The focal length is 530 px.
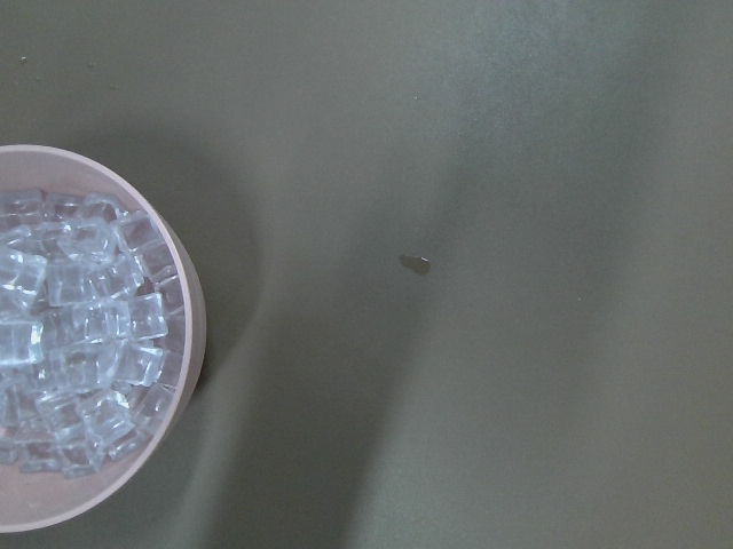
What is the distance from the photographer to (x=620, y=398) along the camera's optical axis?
340 mm

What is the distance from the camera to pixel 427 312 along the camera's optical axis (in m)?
0.355

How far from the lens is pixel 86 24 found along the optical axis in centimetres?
39.3

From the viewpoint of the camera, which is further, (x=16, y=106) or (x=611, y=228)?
(x=16, y=106)

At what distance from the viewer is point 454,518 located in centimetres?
34.2

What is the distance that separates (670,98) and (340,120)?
22.3 centimetres

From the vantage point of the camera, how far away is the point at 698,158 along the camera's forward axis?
350mm

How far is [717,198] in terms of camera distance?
34.6cm

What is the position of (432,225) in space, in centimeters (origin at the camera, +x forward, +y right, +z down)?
(36.0, 4.4, -3.2)

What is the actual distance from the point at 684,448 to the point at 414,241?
0.217m

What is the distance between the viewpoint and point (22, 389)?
1.013 feet

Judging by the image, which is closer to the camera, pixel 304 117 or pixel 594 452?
pixel 594 452

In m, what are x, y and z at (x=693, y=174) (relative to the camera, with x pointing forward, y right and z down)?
(0.349, 0.215, -0.065)

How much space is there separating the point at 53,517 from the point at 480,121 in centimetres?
34.2

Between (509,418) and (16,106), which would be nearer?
(509,418)

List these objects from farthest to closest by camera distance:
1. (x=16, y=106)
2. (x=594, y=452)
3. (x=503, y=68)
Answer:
(x=16, y=106) > (x=503, y=68) > (x=594, y=452)

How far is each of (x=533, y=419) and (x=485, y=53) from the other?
0.250 m

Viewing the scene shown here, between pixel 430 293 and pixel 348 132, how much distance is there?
0.414 feet

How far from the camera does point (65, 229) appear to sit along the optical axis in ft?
1.033

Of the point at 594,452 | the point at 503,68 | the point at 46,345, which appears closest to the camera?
the point at 46,345

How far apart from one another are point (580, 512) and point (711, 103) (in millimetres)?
283

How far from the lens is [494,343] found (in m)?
0.350

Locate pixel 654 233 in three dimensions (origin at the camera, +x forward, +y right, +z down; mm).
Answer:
(348, 188, -26)
